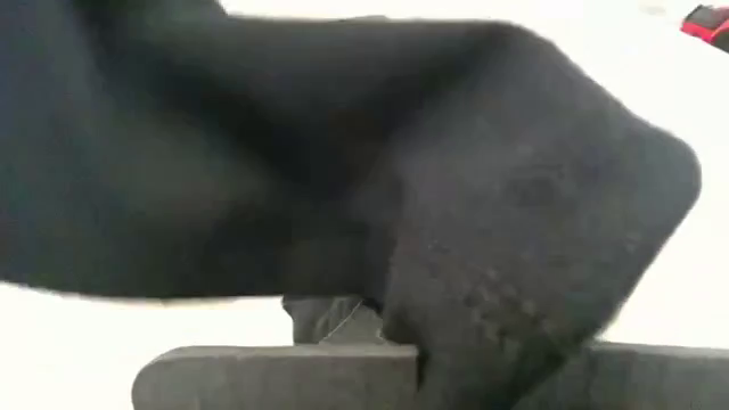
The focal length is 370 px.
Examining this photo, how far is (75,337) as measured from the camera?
12.64 inches

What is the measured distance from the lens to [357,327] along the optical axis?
6.5 centimetres

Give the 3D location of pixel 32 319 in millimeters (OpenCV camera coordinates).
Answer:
(-310, 103, 335)

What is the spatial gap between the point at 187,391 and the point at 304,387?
0.46 inches

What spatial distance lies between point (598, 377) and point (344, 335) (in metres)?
0.04

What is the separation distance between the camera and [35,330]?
327 millimetres

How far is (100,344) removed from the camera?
0.32 m

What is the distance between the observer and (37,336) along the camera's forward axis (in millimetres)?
324

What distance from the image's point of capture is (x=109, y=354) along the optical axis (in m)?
0.31

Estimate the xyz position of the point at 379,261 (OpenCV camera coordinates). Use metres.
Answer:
(0.002, 0.013, 0.089)

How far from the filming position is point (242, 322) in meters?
0.32

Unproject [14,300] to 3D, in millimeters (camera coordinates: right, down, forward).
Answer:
(-341, 89, 350)

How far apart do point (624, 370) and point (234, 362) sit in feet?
0.12

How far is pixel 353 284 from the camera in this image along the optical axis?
0.302 ft

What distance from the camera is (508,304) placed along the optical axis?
56 mm

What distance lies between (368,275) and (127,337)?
32.7 cm
